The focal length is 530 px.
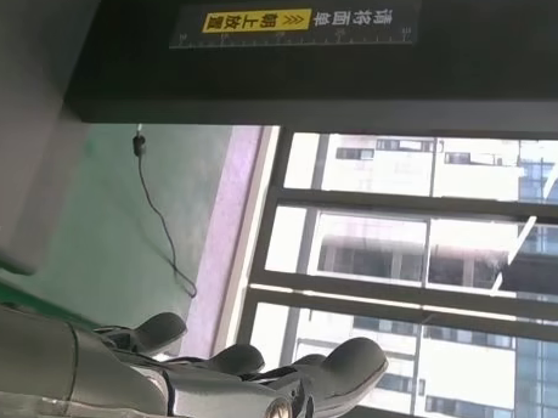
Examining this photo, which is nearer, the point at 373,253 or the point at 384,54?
the point at 384,54

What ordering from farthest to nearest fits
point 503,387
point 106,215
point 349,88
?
point 503,387, point 106,215, point 349,88

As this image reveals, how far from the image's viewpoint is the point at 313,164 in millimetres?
2494

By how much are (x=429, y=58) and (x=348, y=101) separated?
0.06 m

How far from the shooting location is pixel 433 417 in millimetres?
1930

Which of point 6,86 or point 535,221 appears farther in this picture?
point 535,221

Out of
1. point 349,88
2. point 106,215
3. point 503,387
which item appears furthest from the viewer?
point 503,387

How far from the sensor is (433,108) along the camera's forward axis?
13.19 inches

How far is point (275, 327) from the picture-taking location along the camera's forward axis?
2230 millimetres

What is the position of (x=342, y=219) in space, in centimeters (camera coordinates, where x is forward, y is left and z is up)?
(235.2, -27.7, -4.7)

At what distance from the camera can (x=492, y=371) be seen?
194.0 centimetres

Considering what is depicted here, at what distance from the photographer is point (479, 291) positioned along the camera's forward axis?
6.798 feet

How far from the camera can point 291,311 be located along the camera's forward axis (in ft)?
7.35

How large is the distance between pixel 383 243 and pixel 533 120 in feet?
6.43

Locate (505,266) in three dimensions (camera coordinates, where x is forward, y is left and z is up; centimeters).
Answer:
(208.2, -87.4, -22.6)

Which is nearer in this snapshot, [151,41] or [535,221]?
[151,41]

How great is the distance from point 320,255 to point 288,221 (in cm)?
22.5

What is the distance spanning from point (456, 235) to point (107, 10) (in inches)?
77.75

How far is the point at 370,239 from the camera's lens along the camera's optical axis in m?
2.28

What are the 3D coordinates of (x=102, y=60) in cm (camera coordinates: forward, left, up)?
(41.1, 14.1, 11.9)

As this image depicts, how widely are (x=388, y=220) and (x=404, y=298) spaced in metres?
0.35

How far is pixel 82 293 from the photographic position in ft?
1.62

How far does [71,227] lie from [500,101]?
36.2 centimetres
